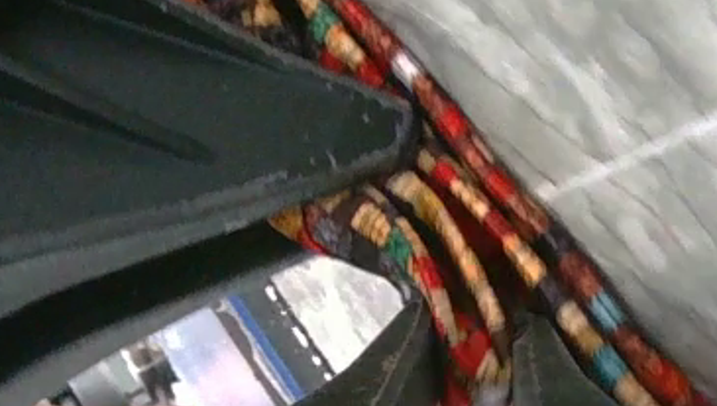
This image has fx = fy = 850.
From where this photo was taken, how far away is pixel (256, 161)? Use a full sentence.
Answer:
Looking through the camera, pixel (256, 161) is about 14.9 centimeters away.
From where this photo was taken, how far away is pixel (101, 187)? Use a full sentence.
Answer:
Looking through the camera, pixel (101, 187) is about 14.6 centimeters away.
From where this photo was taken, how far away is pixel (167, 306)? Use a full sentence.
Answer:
Looking through the camera, pixel (167, 306) is about 17.2 centimeters away.
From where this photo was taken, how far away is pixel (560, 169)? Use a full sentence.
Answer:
Looking through the camera, pixel (560, 169) is about 13.3 centimeters away.
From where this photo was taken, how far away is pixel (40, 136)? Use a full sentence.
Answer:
Looking through the camera, pixel (40, 136) is about 15.0 centimeters away.
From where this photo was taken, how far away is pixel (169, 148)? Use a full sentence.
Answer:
Looking through the camera, pixel (169, 148) is about 14.8 centimeters away.
